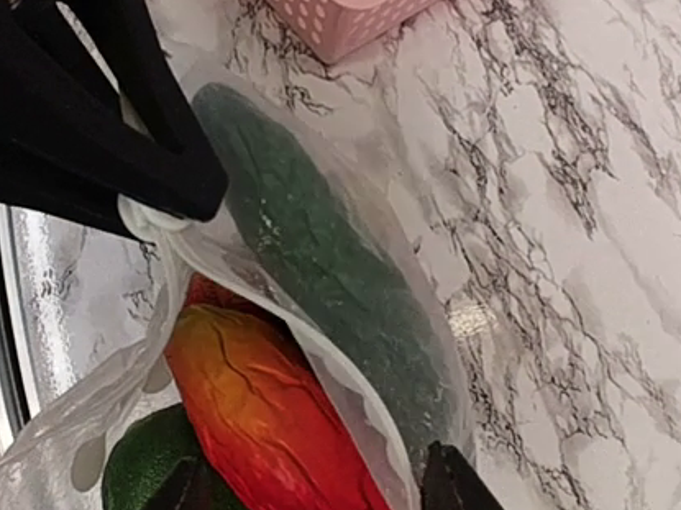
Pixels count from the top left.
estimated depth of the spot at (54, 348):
30.8 cm
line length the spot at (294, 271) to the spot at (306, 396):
4.5 cm
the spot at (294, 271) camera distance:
14.7 cm
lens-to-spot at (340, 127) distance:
36.9 cm
